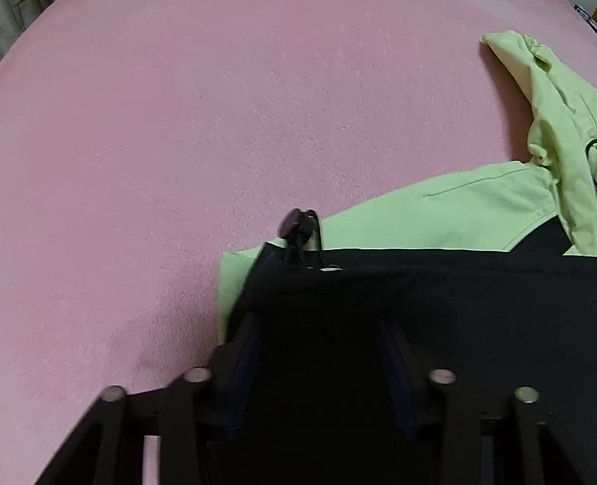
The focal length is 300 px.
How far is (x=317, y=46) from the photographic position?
183 mm

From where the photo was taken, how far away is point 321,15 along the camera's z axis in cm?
20.6

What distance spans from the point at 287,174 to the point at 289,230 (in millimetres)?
29

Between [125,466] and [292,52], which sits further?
[292,52]

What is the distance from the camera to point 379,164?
5.54 inches

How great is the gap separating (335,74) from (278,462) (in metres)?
0.218

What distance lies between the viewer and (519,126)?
0.161 metres

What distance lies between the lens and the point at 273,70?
0.171 metres

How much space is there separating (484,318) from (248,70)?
7.97 inches

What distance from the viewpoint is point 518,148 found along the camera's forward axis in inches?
5.94

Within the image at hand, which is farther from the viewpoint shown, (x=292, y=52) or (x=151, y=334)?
(x=292, y=52)

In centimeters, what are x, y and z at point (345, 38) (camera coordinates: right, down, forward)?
(3.4, -15.9, 18.9)

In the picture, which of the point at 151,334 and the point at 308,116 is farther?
the point at 308,116

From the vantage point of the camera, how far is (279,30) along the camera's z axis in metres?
0.194

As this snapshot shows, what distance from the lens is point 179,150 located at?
0.145 metres

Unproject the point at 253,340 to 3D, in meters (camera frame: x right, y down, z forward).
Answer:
(-0.016, 0.034, 0.098)

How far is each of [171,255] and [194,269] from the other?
0.013 m

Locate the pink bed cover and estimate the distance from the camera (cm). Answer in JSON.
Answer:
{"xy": [220, 111], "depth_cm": 15.6}

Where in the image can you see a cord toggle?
(297,227)
